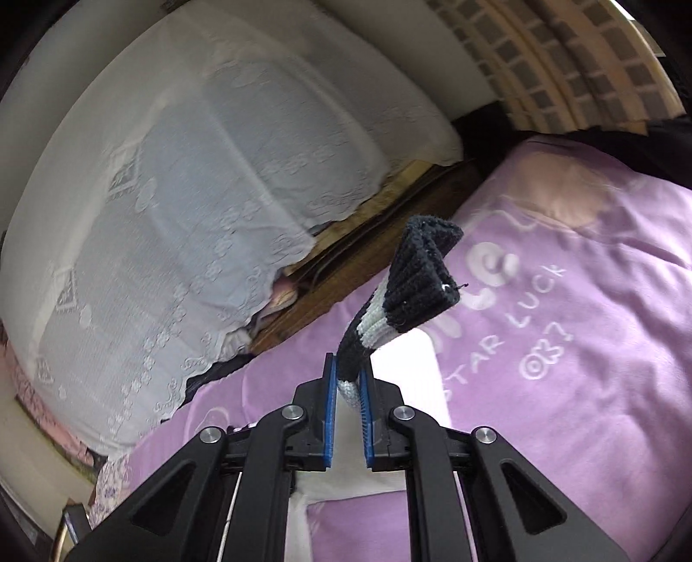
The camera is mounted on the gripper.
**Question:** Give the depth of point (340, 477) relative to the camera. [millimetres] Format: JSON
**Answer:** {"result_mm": 189}

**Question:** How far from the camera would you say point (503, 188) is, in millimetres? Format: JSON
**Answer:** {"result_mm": 306}

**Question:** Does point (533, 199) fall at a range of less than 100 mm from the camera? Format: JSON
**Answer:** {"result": false}

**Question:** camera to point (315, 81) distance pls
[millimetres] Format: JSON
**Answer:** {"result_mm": 473}

